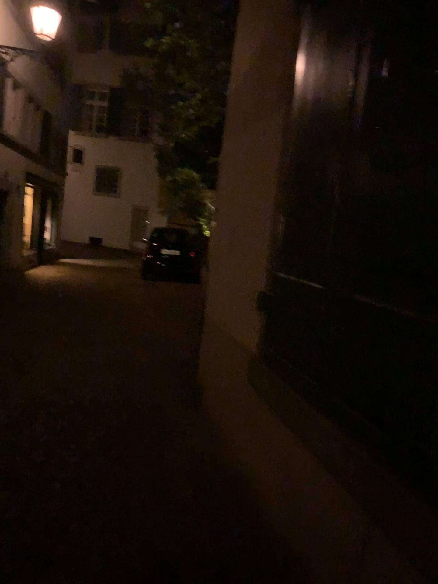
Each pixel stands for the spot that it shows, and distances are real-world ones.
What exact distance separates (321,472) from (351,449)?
0.29 metres

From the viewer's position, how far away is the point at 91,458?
3145mm

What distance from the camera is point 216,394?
3.25 m

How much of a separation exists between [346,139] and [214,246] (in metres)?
1.68

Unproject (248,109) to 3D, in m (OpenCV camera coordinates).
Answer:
(0.19, -1.11, 3.07)

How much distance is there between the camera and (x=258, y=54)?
2.94 meters

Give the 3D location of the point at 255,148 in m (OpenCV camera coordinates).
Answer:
(0.23, -0.84, 2.97)

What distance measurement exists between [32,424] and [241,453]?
1716 mm

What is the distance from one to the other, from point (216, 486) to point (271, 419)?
85 centimetres

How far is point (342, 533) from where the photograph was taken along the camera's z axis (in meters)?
1.64

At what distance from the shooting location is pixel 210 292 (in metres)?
3.42

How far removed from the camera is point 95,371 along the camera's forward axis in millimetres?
4914

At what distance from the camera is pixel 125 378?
4824mm

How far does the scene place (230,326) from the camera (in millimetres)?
3055

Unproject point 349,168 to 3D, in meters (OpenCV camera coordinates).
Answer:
(0.49, -0.44, 1.82)

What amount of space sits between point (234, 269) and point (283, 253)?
2.32 ft

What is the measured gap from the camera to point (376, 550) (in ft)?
4.77
